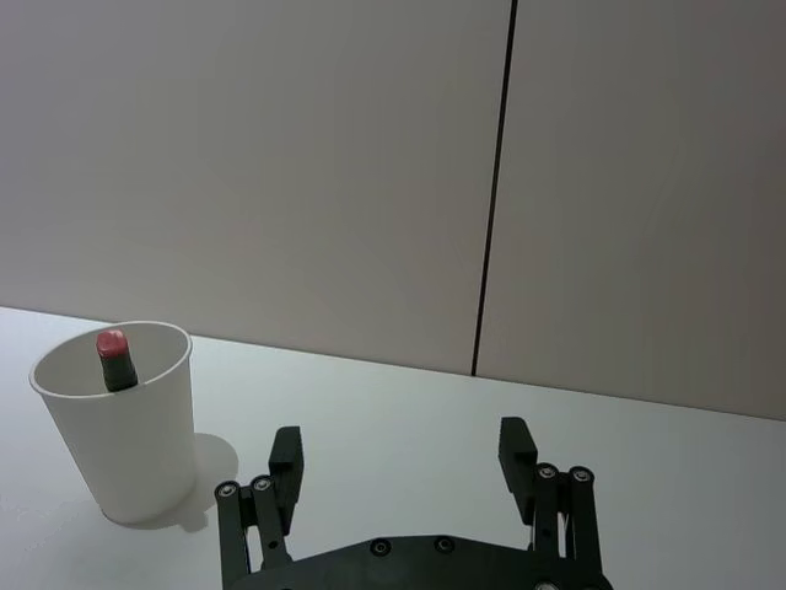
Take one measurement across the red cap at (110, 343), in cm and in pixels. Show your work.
Actual span ≈ 1.4 cm
Endpoints: (96, 347), (125, 340)
Span in the image = √((125 - 96)² + (347 - 340)²) = 30 px
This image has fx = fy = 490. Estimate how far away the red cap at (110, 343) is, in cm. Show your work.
Depth = focal length · actual span / span in the image = 490 · 1.4 / 30 = 22.9 cm
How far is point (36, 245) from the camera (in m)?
0.540
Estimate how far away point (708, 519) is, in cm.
34.1
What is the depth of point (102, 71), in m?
0.438
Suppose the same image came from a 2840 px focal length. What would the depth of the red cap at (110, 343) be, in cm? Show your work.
Depth = focal length · actual span / span in the image = 2840 · 1.4 / 30 = 132.5 cm
